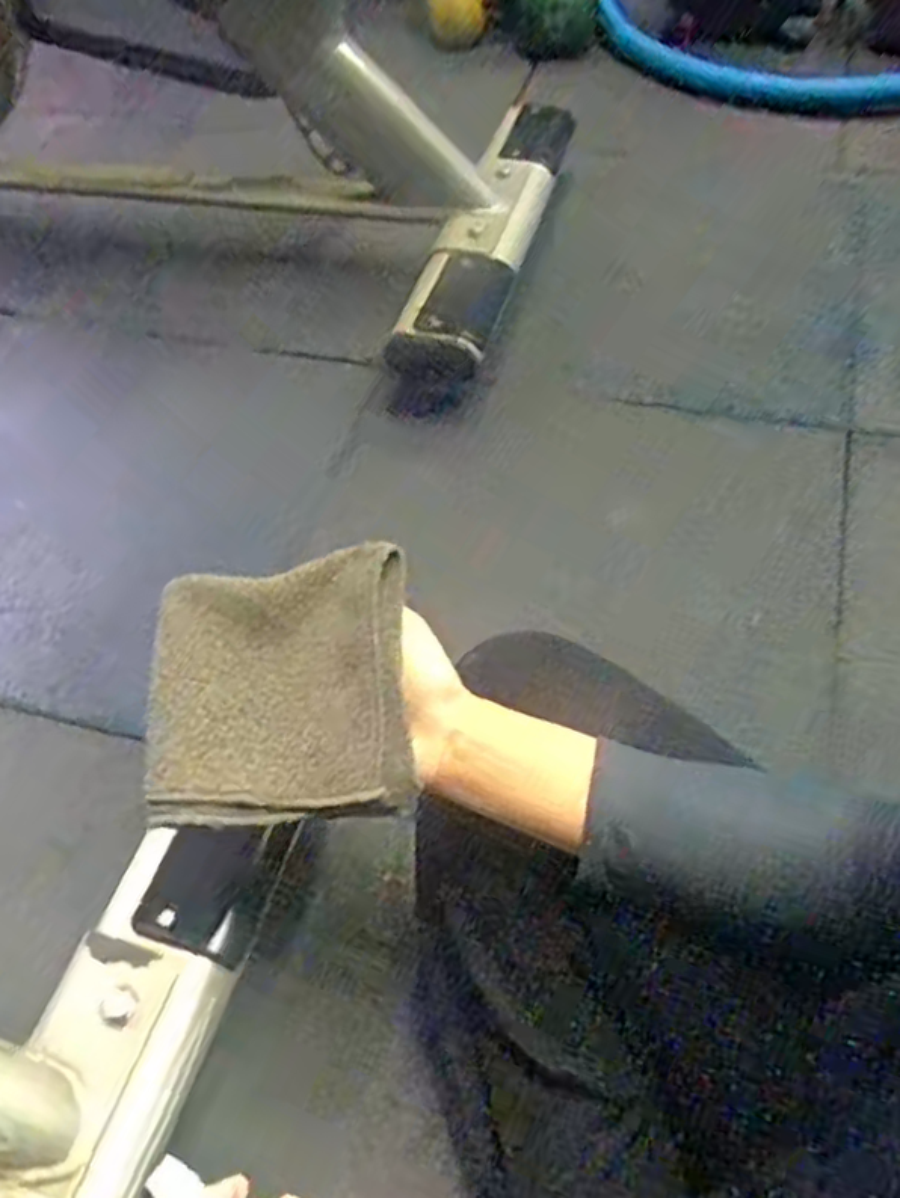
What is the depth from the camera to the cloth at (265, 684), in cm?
44.8
